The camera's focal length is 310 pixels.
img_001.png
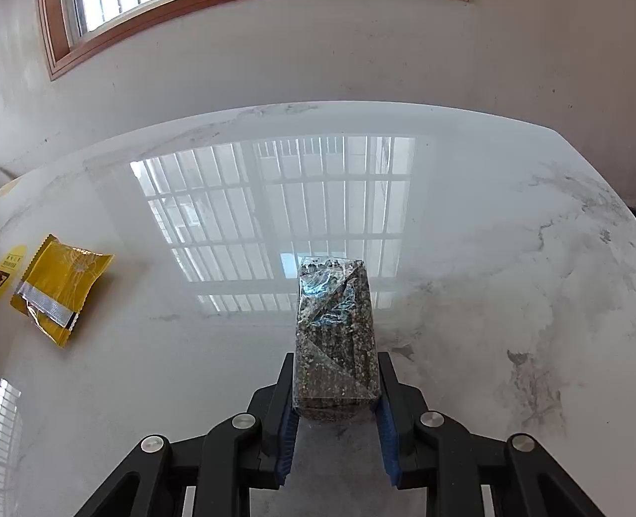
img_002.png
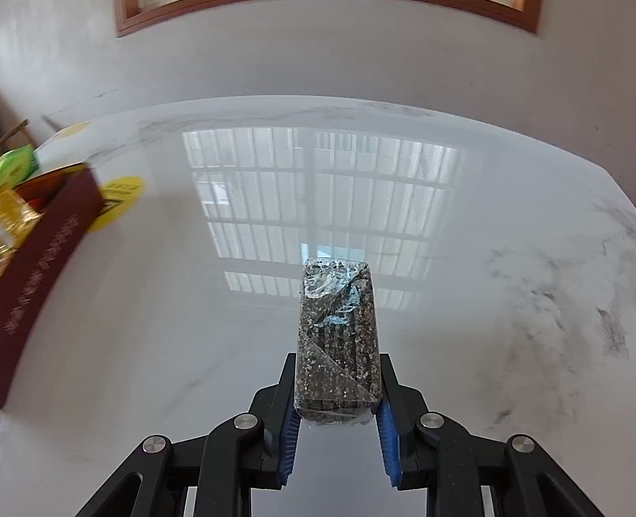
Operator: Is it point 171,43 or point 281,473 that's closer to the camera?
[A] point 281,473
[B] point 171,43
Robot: A
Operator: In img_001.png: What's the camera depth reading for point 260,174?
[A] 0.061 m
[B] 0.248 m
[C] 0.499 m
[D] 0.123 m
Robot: B
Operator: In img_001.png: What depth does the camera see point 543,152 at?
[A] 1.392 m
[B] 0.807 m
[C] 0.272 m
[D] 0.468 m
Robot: C
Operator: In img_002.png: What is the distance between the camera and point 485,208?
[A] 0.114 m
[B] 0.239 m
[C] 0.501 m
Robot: B
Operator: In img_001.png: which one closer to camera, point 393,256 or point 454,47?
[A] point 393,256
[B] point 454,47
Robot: A
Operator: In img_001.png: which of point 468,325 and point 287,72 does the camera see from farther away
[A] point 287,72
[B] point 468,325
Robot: A
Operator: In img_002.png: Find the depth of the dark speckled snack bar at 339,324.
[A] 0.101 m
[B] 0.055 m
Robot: A
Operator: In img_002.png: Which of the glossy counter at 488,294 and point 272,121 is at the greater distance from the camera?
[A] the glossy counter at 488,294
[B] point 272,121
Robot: B
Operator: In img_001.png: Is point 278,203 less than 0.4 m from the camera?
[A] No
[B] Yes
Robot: B
